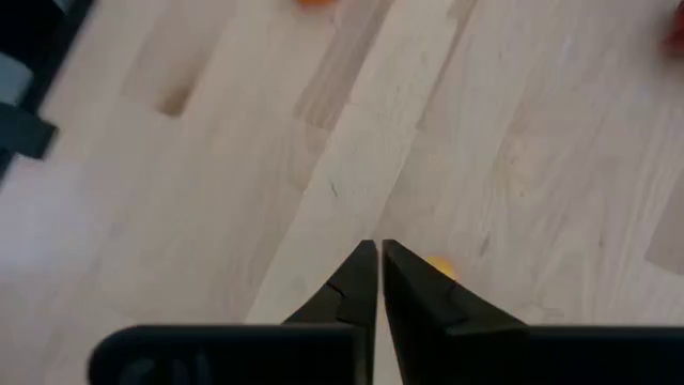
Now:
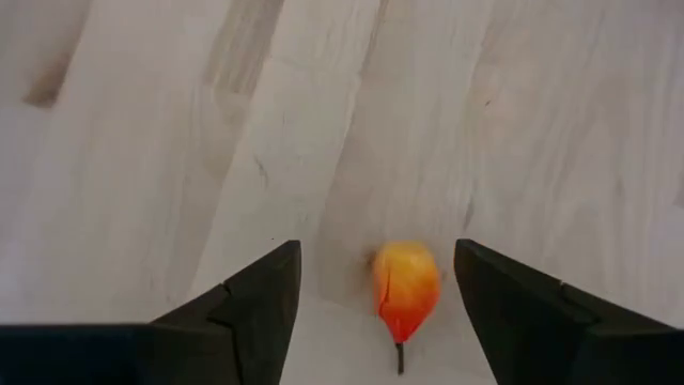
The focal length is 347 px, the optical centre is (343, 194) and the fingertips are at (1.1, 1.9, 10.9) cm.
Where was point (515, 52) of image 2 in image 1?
[537, 128]
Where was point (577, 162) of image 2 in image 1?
[572, 218]
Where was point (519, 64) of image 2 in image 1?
[539, 138]
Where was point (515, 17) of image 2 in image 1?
[541, 100]
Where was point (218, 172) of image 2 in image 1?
[298, 189]
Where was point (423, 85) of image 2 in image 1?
[464, 142]
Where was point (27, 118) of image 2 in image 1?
[155, 121]
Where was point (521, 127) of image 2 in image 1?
[533, 186]
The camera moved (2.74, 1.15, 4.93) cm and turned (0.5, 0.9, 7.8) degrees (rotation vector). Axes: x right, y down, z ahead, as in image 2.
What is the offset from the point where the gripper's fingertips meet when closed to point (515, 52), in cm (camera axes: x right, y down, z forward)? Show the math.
In image 1: (537, 128)
Lens distortion: small
Without the rotation = (537, 128) rotated by (-0.5, -0.9, -7.8) degrees = (519, 107)
Disparity in y = 107 - 52 = 55 px
Pixels from centre = 107 - 194 = -87 px
Depth = (focal length * move down - pixels from centre * move ahead) / disparity = (347 * 1.15 - (-87) * 4.93) / 55 = (399.05 - (-428.91)) / 55 = 827.96 / 55 = 15.1 cm
Right of the camera = (x - centre x) * depth / focal length = (515 - 343) * 15.1 / 347 = 7.5 cm
Down from the camera = (y - centre y) * depth / focal length = (52 - 194) * 15.1 / 347 = -6.2 cm
Offset = (right, down, depth) - fingertips = (7.5, -6.2, 15.1) - (1.1, 1.9, 10.9) = (6.4, -8.1, 4.2) cm
Would the fingertips close on that exact spot? no
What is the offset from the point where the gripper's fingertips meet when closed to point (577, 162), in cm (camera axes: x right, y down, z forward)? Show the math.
In image 1: (572, 218)
Lens distortion: small
Without the rotation = (572, 218) rotated by (-0.5, -0.9, -7.8) degrees = (566, 190)
Disparity in y = 190 - 162 = 28 px
Pixels from centre = 190 - 194 = -4 px
Depth = (focal length * move down - pixels from centre * move ahead) / disparity = (347 * 1.15 - (-4) * 4.93) / 28 = (399.05 - (-19.72)) / 28 = 418.77 / 28 = 15.0 cm
Right of the camera = (x - centre x) * depth / focal length = (577 - 343) * 15.0 / 347 = 10.1 cm
Down from the camera = (y - centre y) * depth / focal length = (162 - 194) * 15.0 / 347 = -1.4 cm
Offset = (right, down, depth) - fingertips = (10.1, -1.4, 15.0) - (1.1, 1.9, 10.9) = (9.0, -3.3, 4.1) cm
Would the fingertips close on that exact spot? no
